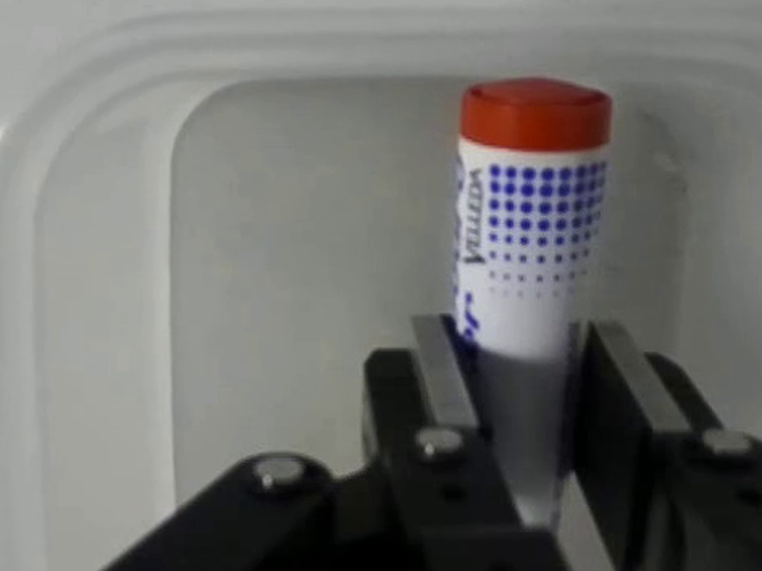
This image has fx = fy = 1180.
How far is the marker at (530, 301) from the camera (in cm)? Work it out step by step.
Actual size ~ 1.8 cm
Opposite edges: (454, 296), (584, 305)
Apparent size = sqrt((584 - 454)**2 + (305 - 296)**2) = 130 px
Depth = focal length * actual size / apparent size = 1180 * 1.8 / 130 = 16.3 cm
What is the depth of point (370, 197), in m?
0.192
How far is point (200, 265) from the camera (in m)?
0.197
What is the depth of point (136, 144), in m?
0.192
